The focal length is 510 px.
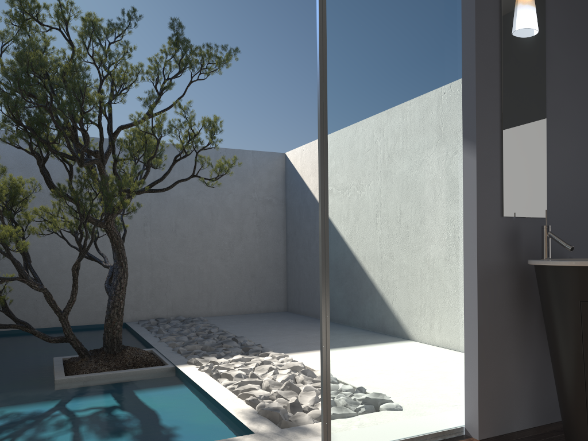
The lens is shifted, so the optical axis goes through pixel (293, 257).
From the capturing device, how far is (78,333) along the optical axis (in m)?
6.93

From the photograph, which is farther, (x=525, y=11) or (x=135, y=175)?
(x=135, y=175)

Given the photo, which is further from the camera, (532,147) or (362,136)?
(532,147)

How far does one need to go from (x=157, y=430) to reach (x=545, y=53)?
10.5 feet

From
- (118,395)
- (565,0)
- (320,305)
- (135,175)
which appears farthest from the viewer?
(135,175)

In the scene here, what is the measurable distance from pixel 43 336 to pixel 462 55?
4.13 metres

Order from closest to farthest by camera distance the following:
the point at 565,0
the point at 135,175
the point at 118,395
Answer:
the point at 565,0 < the point at 118,395 < the point at 135,175

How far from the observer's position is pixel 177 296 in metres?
8.01

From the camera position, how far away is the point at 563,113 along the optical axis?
9.95ft

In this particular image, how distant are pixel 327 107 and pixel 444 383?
1.60 metres

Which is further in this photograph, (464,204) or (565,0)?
(565,0)

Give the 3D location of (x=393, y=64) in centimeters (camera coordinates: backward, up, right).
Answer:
(-263, 100, 51)

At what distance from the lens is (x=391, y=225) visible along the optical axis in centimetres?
263

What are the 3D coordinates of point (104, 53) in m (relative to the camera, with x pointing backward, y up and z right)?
(-4.01, 1.61, -1.49)

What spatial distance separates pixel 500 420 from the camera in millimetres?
2815

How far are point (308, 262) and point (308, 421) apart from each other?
5.11 meters

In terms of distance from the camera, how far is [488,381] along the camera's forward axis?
9.11ft

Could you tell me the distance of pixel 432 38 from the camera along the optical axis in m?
2.74

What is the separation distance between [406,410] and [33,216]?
3963mm

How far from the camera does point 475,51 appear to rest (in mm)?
2724

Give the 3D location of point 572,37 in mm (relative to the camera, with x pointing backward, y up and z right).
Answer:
(-3066, 1330, 1679)

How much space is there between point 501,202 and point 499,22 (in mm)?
992

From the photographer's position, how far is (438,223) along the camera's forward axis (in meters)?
2.77
